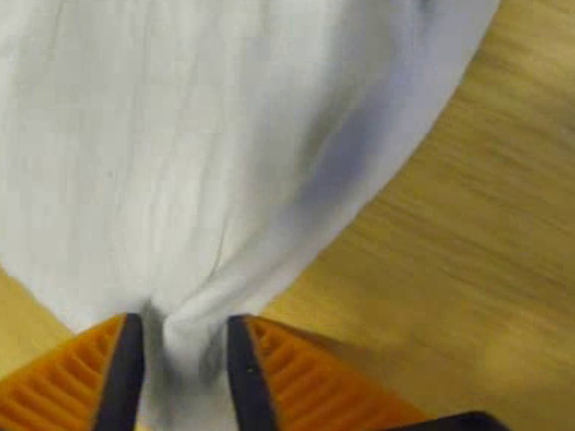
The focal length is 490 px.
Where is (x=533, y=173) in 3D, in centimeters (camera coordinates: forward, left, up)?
(9.8, -5.6, 0.7)

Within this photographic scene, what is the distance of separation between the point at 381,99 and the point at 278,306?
7.1 cm

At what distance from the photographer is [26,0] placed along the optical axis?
0.537 ft

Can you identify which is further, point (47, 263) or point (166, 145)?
point (47, 263)

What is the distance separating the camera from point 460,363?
11.5 cm

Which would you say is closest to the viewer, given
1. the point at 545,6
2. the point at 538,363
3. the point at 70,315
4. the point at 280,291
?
the point at 545,6

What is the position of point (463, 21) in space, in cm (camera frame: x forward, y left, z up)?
(9.4, -4.2, 4.6)

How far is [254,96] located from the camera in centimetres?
12.1

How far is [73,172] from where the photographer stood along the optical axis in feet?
0.542

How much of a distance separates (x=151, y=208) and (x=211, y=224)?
24 mm

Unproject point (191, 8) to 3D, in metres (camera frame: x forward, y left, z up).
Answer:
(0.125, 0.027, 0.069)

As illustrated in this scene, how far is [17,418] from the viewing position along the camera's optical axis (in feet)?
0.265

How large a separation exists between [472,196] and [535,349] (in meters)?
0.049

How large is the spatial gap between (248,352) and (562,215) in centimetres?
8.3

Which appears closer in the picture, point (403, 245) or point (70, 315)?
point (403, 245)

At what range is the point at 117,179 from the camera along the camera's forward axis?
153 mm

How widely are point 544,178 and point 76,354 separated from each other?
0.400 feet

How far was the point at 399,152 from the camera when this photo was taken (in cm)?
11.0

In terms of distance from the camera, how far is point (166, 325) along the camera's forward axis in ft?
0.480

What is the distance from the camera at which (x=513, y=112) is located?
9.7cm

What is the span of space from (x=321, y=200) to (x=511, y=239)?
4.8cm

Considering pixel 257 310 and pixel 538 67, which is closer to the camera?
pixel 538 67

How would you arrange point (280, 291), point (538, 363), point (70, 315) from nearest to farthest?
point (538, 363) → point (280, 291) → point (70, 315)
